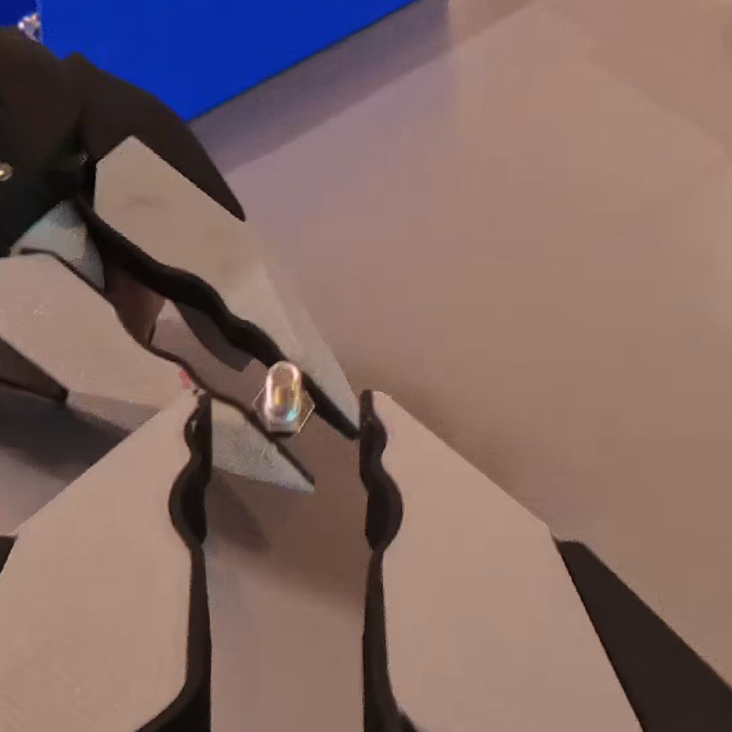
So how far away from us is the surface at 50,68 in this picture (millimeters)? 196 mm
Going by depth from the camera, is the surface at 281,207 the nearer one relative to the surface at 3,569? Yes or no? no
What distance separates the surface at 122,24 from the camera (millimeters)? 354 mm
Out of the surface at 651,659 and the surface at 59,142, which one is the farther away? the surface at 59,142
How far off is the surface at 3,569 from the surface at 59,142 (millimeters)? 140 mm
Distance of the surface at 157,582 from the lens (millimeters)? 81 mm
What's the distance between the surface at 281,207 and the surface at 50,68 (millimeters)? 177 mm
